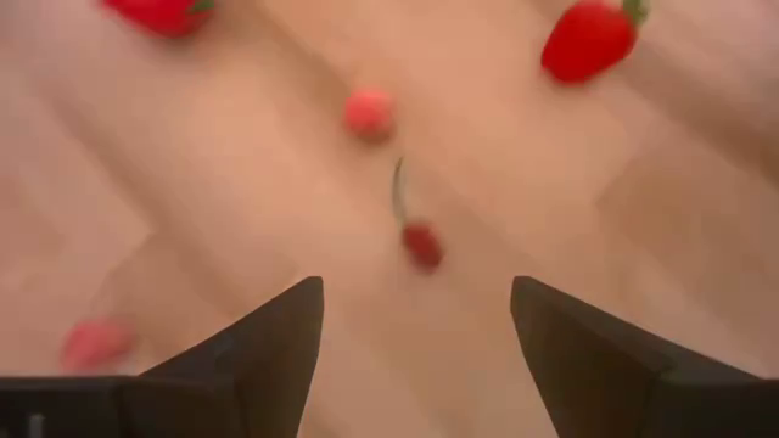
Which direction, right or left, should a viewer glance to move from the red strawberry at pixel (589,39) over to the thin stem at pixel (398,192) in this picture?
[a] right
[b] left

b

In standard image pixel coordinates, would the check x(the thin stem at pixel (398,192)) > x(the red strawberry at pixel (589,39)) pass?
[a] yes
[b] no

b

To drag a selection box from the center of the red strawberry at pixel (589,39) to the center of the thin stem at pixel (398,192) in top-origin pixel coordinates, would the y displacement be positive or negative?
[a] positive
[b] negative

a

